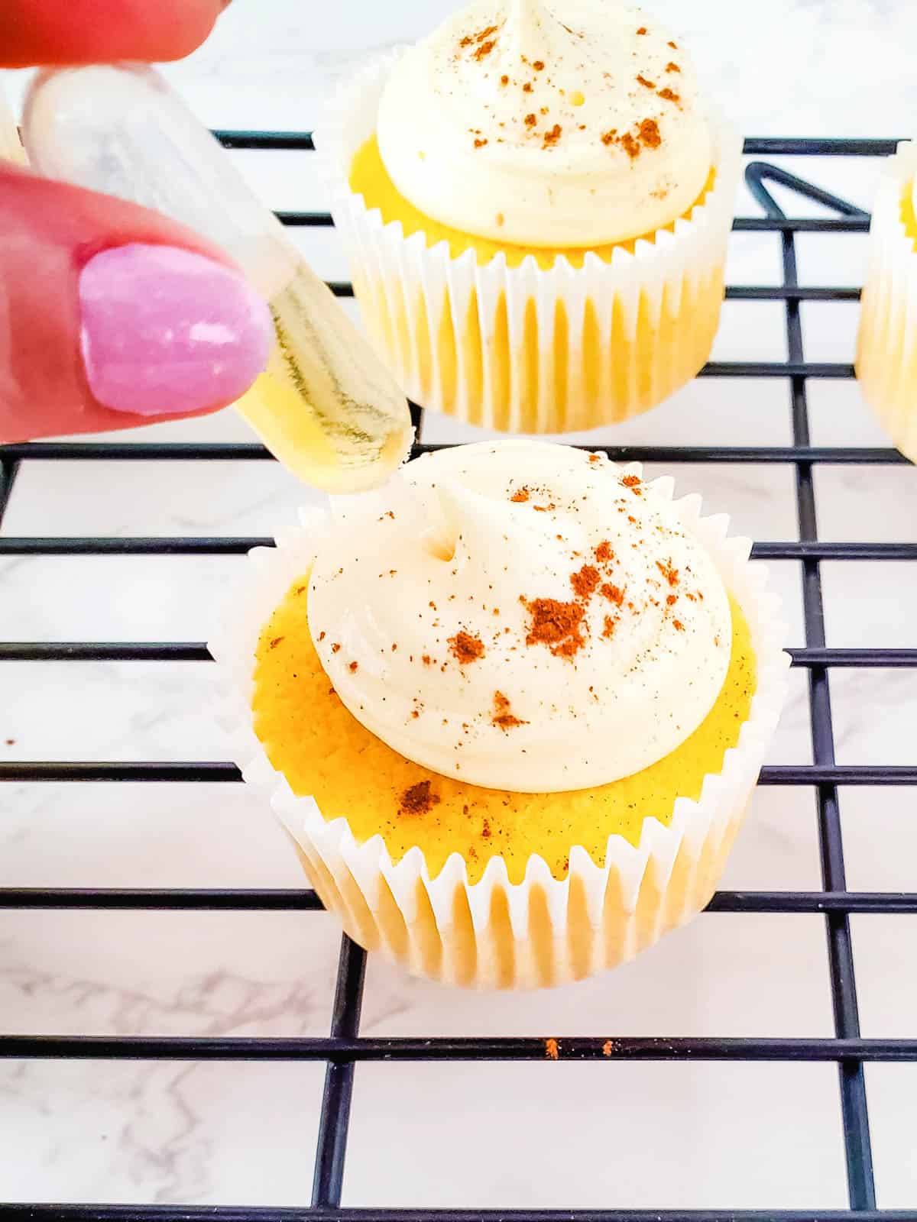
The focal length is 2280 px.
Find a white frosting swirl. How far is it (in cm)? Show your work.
Position in the image: (521, 617)
Opposite edges: (312, 577), (727, 657)
Size in pixels = √((727 - 312)² + (657 - 577)²) = 423 px
True size ≈ 5.3 cm
Distance = focal length · true size / size in pixels = 2280 · 5.3 / 423 = 28.6 cm
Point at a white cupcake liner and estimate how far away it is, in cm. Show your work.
Position in the image: (537, 904)
Opposite edges: (278, 816), (737, 822)
Size in pixels = √((737 - 278)² + (822 - 816)²) = 459 px
True size ≈ 6.0 cm
Distance = focal length · true size / size in pixels = 2280 · 6.0 / 459 = 29.8 cm
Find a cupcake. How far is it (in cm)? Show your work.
Position in the image: (507, 710)
Opposite edges: (238, 690), (770, 725)
Size in pixels = √((770 - 238)² + (725 - 690)²) = 533 px
True size ≈ 6.7 cm
Distance = focal length · true size / size in pixels = 2280 · 6.7 / 533 = 28.7 cm
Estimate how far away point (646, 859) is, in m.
0.284
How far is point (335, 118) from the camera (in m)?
0.377
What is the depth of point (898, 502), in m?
0.391
